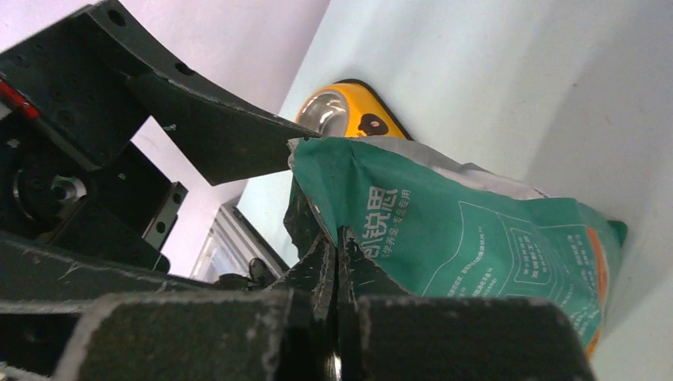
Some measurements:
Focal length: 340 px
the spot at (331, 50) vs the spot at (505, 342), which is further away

It would be the spot at (331, 50).

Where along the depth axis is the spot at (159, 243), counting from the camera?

About 16.8 centimeters.

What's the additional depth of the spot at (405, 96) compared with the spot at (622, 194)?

The spot at (405, 96) is farther by 20.3 centimeters.

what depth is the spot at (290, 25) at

Somewhere near 75.4 centimeters.

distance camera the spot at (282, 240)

The spot at (282, 240) sits about 69.3 centimeters away.

